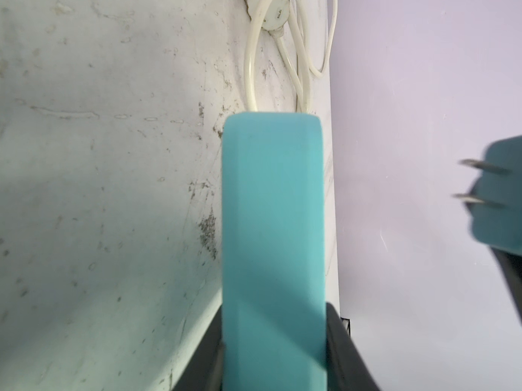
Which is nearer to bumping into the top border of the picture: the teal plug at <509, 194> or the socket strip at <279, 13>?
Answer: the socket strip
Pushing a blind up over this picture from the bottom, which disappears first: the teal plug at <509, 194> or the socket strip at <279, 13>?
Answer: the teal plug
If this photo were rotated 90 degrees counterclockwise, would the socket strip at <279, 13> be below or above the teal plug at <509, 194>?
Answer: below
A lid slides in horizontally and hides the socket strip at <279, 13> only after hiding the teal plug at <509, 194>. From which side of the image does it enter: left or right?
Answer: right
